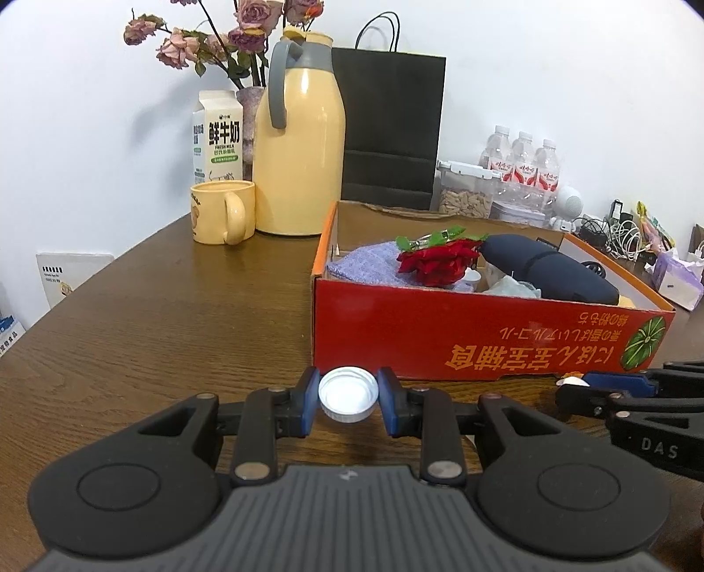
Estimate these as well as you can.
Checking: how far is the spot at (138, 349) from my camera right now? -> About 21.6 cm
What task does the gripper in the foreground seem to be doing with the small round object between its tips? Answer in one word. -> Grasping
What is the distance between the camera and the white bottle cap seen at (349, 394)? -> About 13.1 cm
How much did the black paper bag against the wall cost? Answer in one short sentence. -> I can't tell its price from the photo.
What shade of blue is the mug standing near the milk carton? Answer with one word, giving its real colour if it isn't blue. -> Yellow
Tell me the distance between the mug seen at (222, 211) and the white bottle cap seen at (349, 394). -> About 34.6 cm
